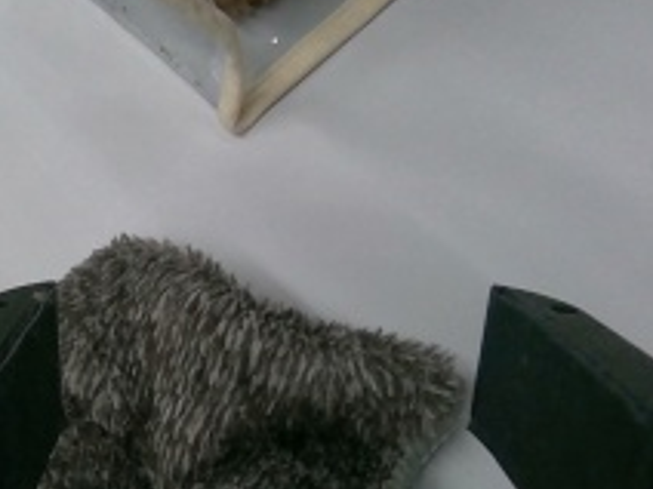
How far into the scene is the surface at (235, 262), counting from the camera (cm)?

19.5 cm

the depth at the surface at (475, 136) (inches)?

7.8 in

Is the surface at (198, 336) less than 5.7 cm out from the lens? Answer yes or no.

no

